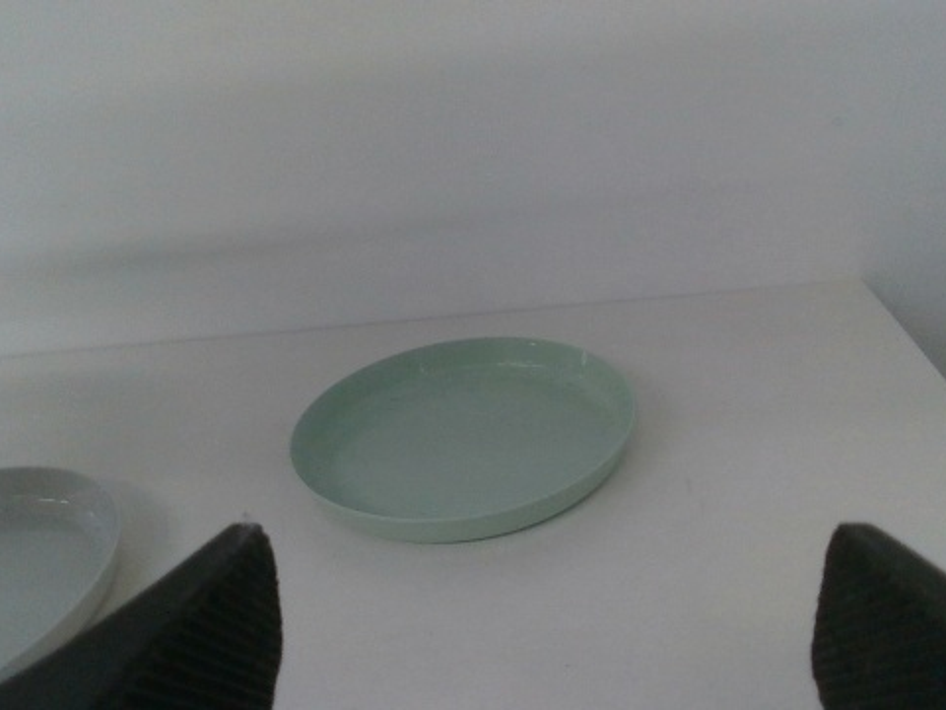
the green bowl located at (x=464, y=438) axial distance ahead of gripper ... 13.3 in
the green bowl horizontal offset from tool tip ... left by 1.0 in
